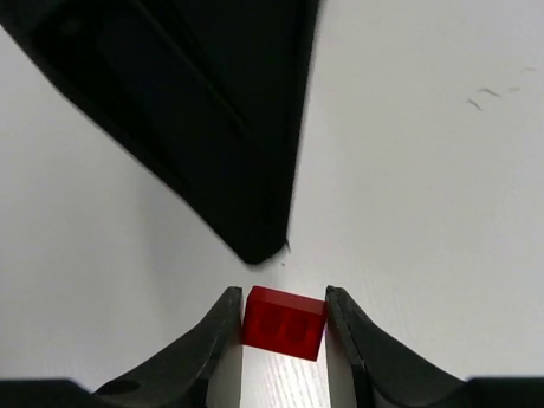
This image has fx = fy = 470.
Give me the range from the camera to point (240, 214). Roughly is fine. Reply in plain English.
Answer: About 0.12 m.
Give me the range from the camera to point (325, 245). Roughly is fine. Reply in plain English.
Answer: About 0.35 m.
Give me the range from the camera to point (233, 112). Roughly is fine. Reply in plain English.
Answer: About 0.11 m.
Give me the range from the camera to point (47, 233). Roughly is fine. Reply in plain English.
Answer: About 0.34 m.
